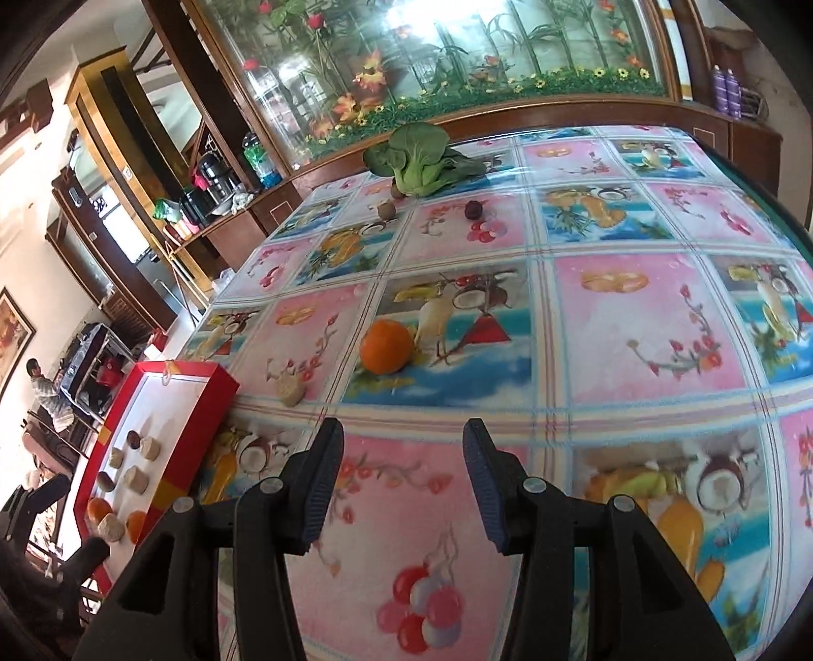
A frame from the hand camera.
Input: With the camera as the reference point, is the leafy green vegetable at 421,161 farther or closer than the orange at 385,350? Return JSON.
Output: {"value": "farther"}
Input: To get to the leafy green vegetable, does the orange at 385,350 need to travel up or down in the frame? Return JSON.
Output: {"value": "up"}
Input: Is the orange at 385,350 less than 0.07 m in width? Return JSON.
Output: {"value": true}
